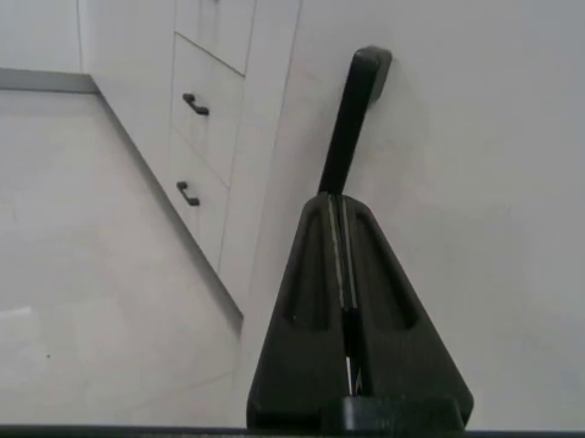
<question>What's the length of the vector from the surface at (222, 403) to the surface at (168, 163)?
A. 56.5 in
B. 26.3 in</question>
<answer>B</answer>
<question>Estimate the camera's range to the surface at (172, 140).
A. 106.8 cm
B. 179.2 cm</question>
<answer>A</answer>
